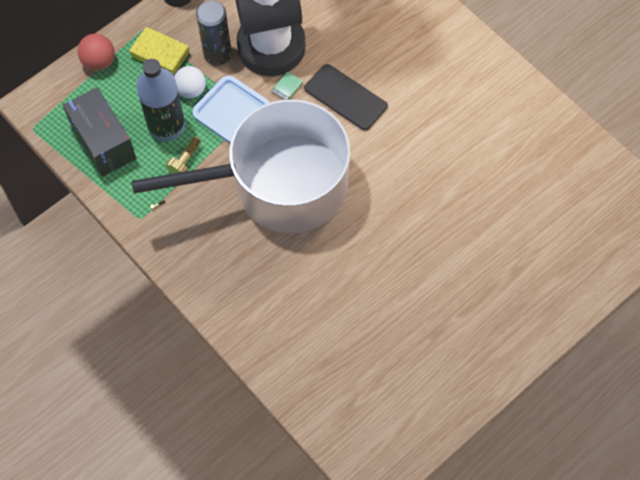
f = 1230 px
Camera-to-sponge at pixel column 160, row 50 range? The sponge at pixel column 160, row 50 sits about 225 cm away.
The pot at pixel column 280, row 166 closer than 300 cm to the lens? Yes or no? yes
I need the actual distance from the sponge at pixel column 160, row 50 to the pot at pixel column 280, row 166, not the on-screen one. Estimated: 32 cm.
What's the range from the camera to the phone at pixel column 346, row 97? It's roughly 222 cm from the lens.
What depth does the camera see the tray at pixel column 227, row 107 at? It's about 222 cm away.
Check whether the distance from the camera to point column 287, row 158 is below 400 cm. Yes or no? yes
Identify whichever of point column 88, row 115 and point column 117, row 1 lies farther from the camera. Point column 117, row 1 is farther.
